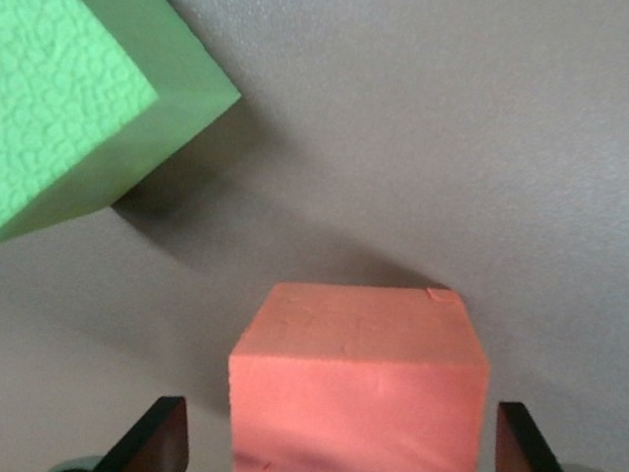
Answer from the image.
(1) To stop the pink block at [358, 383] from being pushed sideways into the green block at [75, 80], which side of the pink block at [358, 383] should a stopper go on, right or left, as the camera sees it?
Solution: Left.
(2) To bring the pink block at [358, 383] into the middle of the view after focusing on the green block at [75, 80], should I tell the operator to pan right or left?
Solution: Right.
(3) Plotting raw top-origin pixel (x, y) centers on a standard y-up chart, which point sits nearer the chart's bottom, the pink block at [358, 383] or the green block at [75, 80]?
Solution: The green block.
